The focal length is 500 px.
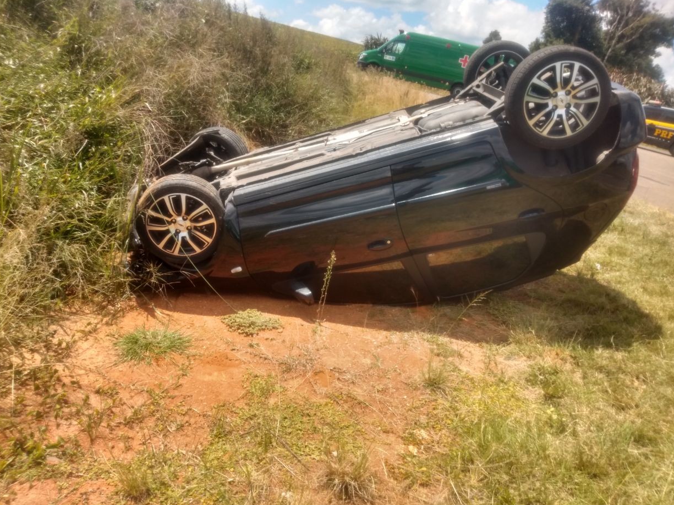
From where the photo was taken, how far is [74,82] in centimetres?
470

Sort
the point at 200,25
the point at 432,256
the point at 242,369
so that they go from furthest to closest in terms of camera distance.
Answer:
the point at 200,25 → the point at 432,256 → the point at 242,369

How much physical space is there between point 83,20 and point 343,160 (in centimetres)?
462

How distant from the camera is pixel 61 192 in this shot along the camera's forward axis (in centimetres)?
368

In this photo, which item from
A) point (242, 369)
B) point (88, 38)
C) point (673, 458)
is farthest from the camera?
point (88, 38)

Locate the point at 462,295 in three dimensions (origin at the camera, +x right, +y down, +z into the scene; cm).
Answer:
(102, 35, 402)

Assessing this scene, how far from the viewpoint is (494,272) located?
3841 mm

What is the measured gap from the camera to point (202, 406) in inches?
106

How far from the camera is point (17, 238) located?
3.14m

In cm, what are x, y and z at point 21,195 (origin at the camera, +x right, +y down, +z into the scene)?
(-218, -40, 343)

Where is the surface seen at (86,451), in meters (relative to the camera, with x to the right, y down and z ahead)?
(-1.17, 0.93, 2.31)

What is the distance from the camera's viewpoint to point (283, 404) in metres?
2.76

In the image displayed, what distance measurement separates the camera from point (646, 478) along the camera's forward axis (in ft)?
7.74

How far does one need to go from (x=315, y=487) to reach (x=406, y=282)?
188 cm

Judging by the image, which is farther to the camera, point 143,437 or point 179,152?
point 179,152

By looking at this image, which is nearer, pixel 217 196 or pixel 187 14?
pixel 217 196

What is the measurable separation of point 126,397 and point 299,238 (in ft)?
5.01

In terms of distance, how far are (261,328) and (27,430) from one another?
58.9 inches

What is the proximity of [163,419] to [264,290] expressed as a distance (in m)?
1.49

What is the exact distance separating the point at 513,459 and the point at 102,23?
6747 mm

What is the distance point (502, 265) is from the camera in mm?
3800

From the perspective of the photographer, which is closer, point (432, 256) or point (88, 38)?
point (432, 256)

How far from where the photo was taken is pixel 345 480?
226 cm
